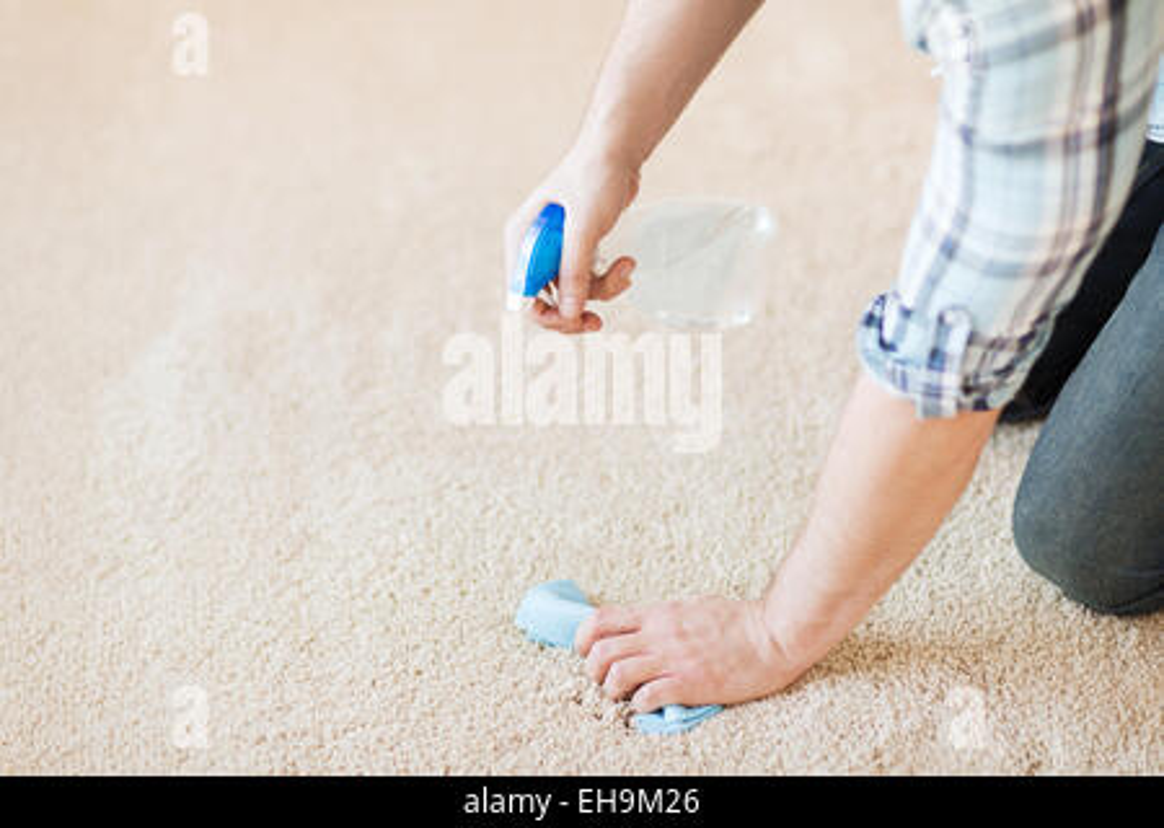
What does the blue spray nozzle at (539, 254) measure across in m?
0.03
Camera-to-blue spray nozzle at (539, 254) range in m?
1.35
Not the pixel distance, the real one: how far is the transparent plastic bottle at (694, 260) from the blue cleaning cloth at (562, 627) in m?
0.39
